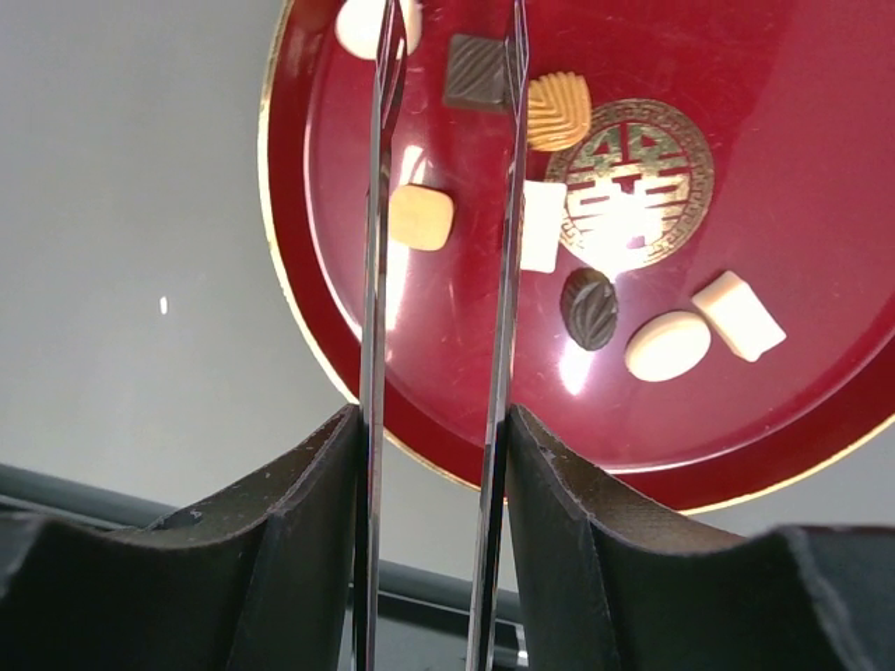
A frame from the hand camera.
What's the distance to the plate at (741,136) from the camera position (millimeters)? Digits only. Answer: 226
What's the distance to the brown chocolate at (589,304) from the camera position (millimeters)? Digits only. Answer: 237
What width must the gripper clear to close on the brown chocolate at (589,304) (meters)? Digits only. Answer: 0.024
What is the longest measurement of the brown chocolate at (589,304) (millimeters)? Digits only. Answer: 37
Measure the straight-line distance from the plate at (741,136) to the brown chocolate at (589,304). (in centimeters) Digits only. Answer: 9.3
